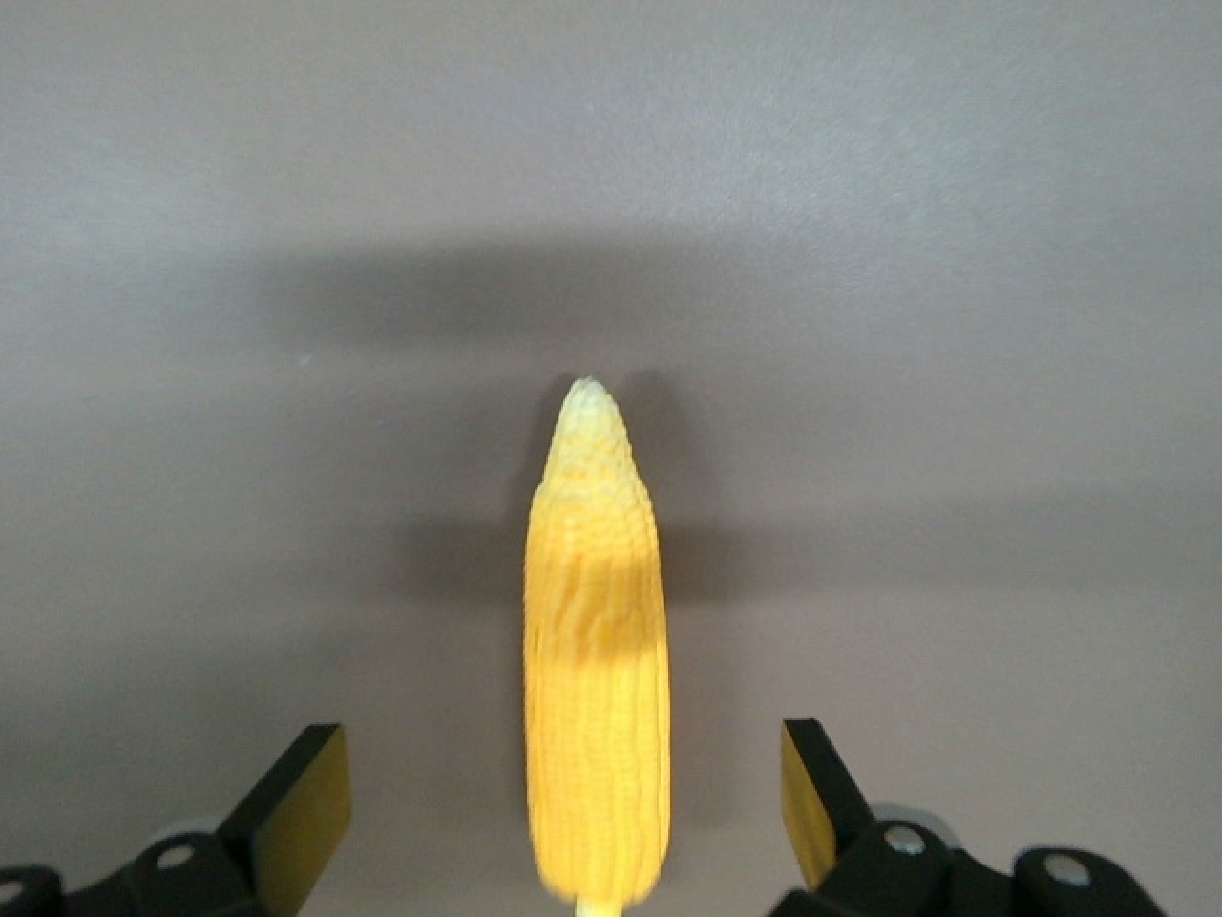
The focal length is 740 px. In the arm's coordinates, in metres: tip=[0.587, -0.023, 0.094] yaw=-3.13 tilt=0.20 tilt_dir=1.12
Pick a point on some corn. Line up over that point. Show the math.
Corn: at (596, 612)
Where the gripper would land: (594, 608)
Offset right in the picture ≈ 0.001 m
Offset up in the picture ≈ -0.001 m
Picture right, in the arm's axes = (cos(yaw), sin(yaw)) = (cos(-3.13), sin(-3.13)) = (-1.000, -0.012)
Picture up, in the arm's axes = (-sin(yaw), cos(yaw)) = (0.012, -1.000)
Move = offset right * picture right + offset up * picture up = 0.001 * (-1.000, -0.012) + (-0.001) * (0.012, -1.000) = (-0.001, 0.001) m
Target = tip + move = (0.587, -0.023) + (-0.001, 0.001) = (0.586, -0.022) m
Distance to move = sqrt((-0.001)^2 + 0.001^2) = 0.001 m
Lined up already (within 0.02 m)? 0.001 < 0.02, so yes
